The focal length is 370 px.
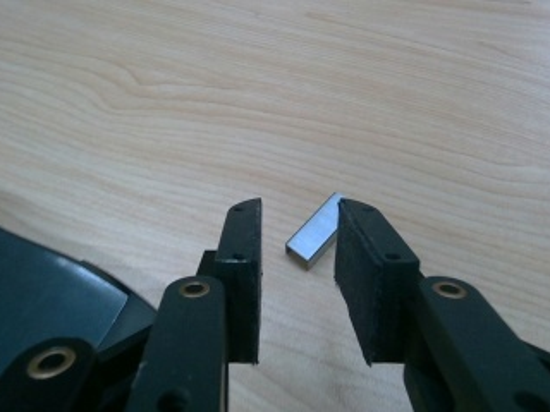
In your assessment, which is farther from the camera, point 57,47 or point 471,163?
point 57,47

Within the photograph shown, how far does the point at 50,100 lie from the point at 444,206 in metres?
0.238

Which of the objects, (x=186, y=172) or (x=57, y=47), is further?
(x=57, y=47)

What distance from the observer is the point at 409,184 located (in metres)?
0.179

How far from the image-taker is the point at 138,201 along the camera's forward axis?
0.602ft

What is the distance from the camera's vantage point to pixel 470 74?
21.9 cm

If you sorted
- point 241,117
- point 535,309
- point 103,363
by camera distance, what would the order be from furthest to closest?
point 241,117 → point 535,309 → point 103,363

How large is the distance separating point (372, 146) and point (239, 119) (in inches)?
2.93

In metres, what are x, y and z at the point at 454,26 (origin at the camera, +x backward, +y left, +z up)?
(-0.248, -0.119, 0.119)

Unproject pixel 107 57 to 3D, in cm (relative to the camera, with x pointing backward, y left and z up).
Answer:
(-25.5, 11.6, 10.3)

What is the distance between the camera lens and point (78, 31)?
0.276m

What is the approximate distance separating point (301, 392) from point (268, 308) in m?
0.033

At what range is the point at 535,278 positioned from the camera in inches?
5.88

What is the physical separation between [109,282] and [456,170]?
163 mm

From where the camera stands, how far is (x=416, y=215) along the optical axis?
16.9 cm

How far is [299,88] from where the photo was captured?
0.223 metres

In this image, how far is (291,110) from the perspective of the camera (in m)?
0.212

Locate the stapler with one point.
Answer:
(0, 290)
